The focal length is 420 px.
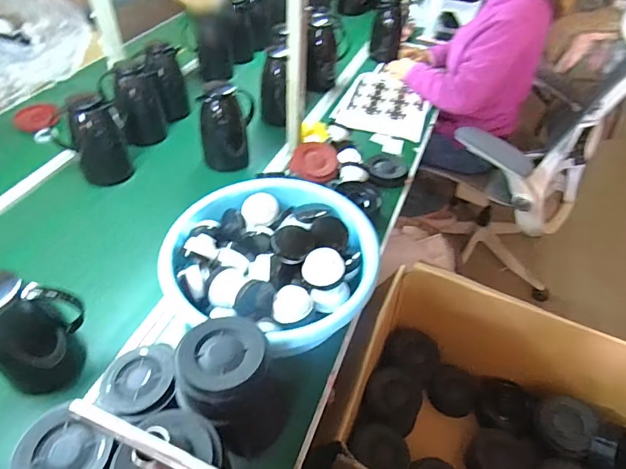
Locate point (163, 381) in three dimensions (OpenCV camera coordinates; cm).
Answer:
(-23.5, 22.9, 65.6)

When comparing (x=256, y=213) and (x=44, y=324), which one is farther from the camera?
(x=256, y=213)

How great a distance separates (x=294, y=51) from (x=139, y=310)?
65.7cm

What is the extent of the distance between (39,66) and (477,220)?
5.745 ft

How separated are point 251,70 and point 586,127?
101.1 centimetres

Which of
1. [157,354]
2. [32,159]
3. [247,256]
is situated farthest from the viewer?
[32,159]

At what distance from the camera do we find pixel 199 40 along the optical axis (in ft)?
4.256

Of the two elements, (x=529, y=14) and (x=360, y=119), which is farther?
(x=360, y=119)

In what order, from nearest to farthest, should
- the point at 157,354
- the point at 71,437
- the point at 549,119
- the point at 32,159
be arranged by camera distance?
1. the point at 71,437
2. the point at 157,354
3. the point at 32,159
4. the point at 549,119

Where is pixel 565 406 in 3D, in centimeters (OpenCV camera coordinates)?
(60.2, 41.0, 102.8)

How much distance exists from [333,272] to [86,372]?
1.613ft

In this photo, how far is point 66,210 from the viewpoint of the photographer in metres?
1.035

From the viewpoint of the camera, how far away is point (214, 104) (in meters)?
1.017

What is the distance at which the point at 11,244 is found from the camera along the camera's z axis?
37.46 inches

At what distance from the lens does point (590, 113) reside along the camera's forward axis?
1094 millimetres

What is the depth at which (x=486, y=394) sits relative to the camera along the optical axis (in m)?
1.129

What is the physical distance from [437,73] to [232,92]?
679 mm

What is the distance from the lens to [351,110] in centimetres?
132.2

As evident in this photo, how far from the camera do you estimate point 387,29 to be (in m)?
1.469

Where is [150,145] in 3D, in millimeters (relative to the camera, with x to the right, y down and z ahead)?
(-461, -252, 1191)

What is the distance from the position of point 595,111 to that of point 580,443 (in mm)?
805

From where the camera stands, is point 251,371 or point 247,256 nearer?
point 251,371

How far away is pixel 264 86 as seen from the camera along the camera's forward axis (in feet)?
3.934
